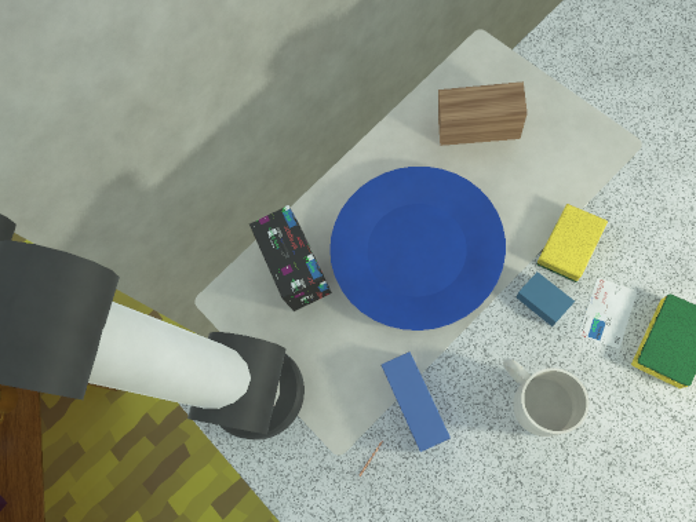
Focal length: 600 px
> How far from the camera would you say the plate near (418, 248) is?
86.6cm
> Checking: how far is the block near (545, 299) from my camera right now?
79.5cm
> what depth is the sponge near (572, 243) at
81.5cm
